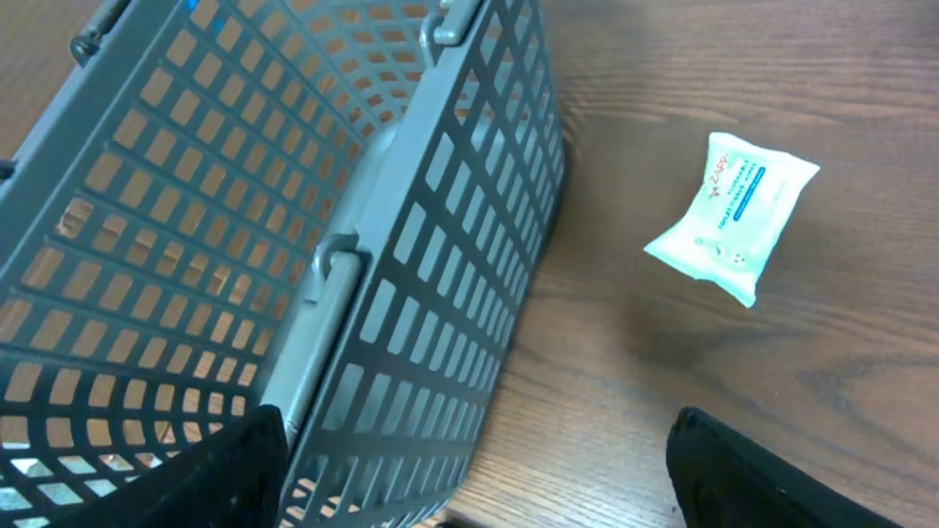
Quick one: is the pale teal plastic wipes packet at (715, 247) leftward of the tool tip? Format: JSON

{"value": false}

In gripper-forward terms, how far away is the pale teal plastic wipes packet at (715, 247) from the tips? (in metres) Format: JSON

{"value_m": 0.263}

